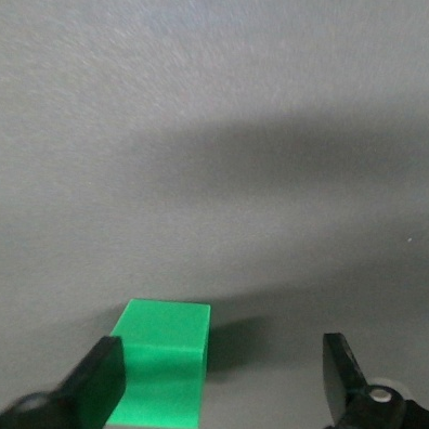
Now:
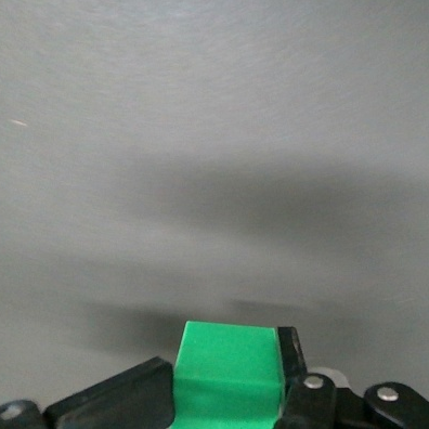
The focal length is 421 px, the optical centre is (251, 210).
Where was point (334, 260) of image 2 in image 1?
[377, 111]
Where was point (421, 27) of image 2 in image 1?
out of view
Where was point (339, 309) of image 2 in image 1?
[406, 169]
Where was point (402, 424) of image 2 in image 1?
on the gripper
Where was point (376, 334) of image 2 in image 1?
out of view
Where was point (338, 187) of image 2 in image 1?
[347, 18]
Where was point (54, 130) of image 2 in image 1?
[0, 89]
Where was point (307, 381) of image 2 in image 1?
on the gripper
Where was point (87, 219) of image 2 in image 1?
[78, 177]
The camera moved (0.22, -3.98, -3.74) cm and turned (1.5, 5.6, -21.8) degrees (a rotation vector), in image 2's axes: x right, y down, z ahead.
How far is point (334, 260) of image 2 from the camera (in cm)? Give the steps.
Same point in image 1: (377, 111)
Lens distortion: small
Corrected for the turn = (377, 111) rotated by (-1.5, -5.6, 21.8) degrees = (358, 169)
Disparity in y = 169 − 260 = -91 px
Pixels from centre = 169 − 210 = -41 px
Depth = (focal length × move down − pixels from centre × move ahead) ÷ disparity = (421 × (-3.98) − (-41) × (-3.74)) ÷ (-91) = (-1675.58 − 153.34) ÷ (-91) = -1828.92 ÷ (-91) = 20.1 cm
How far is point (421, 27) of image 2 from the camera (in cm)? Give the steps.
Same point in image 1: out of view, so can't triangulate
Depth ≈ 17.8 cm
